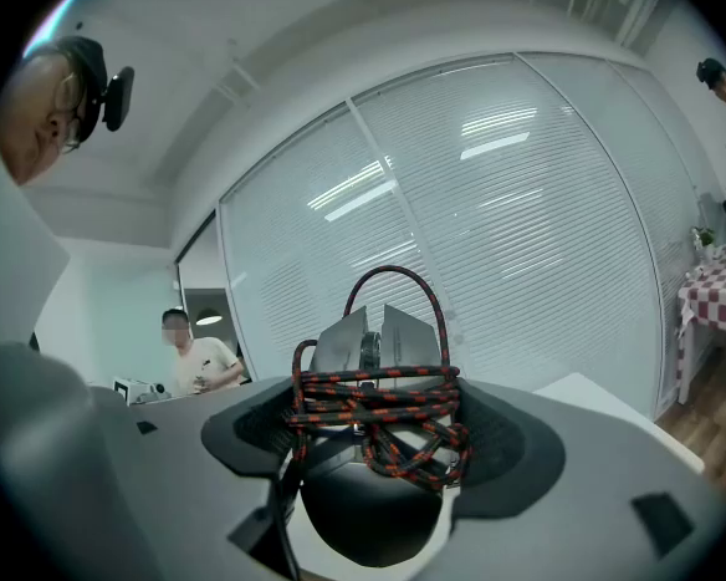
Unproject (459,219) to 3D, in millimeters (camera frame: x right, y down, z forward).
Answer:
(415, -306, 720)

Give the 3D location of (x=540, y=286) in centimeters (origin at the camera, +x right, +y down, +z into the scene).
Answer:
(75.5, -1.0, 61.4)

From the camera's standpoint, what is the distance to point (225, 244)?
1.18m

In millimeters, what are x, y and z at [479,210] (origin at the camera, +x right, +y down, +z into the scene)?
(504, -345, 692)

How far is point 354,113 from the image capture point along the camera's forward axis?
859mm

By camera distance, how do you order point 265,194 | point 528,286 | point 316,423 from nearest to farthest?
point 316,423, point 528,286, point 265,194

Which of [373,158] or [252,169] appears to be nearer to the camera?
[373,158]

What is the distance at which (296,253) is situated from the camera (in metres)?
0.97

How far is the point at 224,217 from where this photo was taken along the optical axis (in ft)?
3.96

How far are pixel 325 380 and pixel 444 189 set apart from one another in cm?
90.0

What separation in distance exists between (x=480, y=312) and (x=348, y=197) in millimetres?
817

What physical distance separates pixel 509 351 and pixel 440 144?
101.3 centimetres

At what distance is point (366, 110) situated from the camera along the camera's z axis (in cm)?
84.8

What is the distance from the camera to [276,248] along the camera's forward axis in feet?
3.35

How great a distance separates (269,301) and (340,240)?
55.5 cm

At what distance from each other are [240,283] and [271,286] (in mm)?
295

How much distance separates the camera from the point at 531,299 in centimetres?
62.8

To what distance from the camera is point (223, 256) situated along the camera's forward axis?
1161 millimetres

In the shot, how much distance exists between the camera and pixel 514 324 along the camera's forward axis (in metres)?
0.65

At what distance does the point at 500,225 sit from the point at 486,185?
0.644 feet

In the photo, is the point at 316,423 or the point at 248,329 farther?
the point at 248,329

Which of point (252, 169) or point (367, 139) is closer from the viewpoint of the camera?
point (367, 139)

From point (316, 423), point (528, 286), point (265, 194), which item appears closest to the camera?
point (316, 423)
